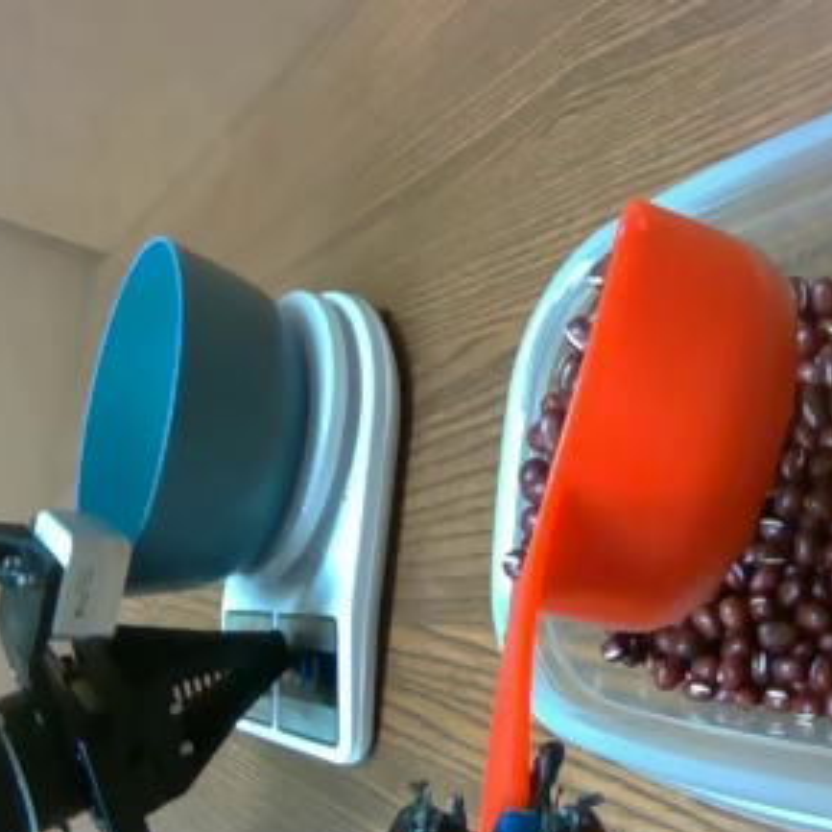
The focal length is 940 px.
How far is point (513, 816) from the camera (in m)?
0.085
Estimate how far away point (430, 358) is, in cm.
41.6
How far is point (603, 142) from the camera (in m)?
0.341
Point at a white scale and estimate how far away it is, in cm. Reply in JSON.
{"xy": [309, 591], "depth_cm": 42.5}
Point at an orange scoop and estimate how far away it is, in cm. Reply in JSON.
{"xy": [680, 416], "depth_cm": 13.1}
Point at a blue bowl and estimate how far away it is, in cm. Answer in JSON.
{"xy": [194, 441], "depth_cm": 36.3}
